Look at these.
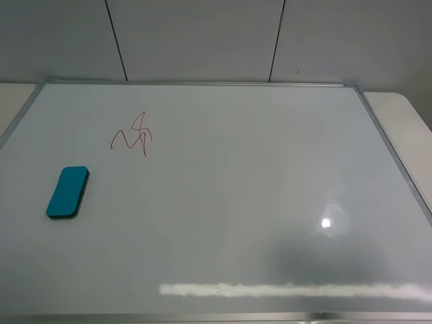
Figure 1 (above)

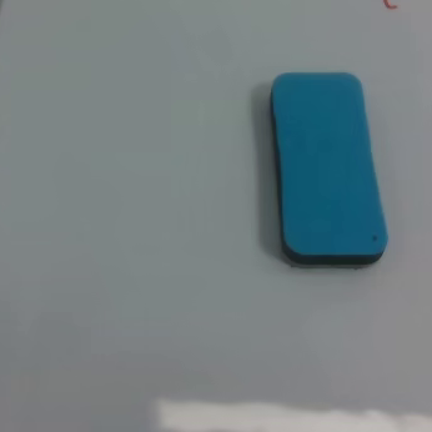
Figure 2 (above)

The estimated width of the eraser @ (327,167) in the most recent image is 5.0 centimetres.
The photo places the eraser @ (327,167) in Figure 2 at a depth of 39.1 centimetres.
